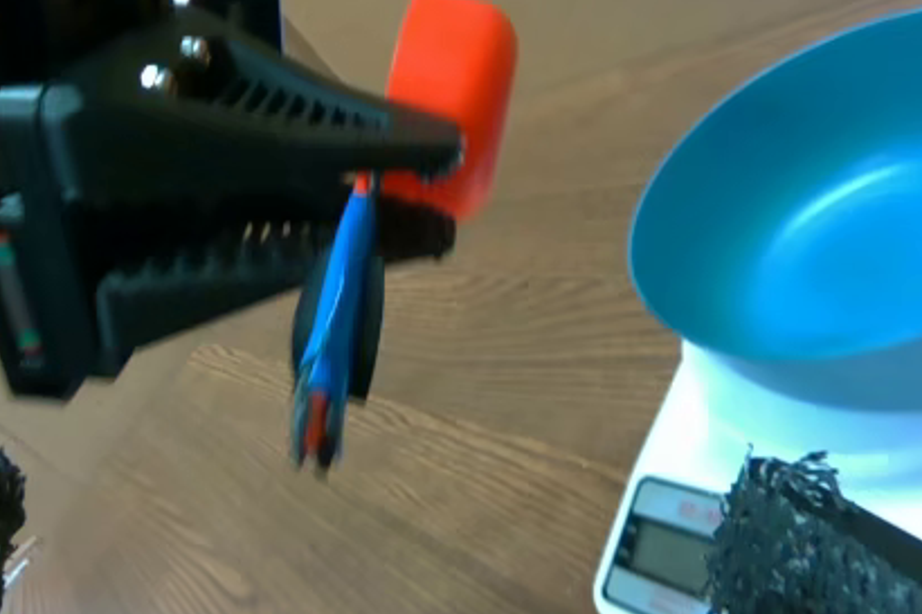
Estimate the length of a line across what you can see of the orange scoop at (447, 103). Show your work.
Actual span: about 2.8 cm
Endpoints: (387, 91), (503, 114)
Span in pixels = sqrt((503 - 387)^2 + (114 - 91)^2) = 118 px
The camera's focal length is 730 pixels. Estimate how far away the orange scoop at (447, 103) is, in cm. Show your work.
Depth = focal length * actual span / span in pixels = 730 * 2.8 / 118 = 17.3 cm
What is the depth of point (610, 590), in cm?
30.7
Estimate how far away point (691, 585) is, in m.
0.28
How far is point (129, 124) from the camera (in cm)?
13.4
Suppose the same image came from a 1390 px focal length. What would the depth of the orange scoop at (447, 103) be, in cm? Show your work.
Depth = focal length * actual span / span in pixels = 1390 * 2.8 / 118 = 33.0 cm
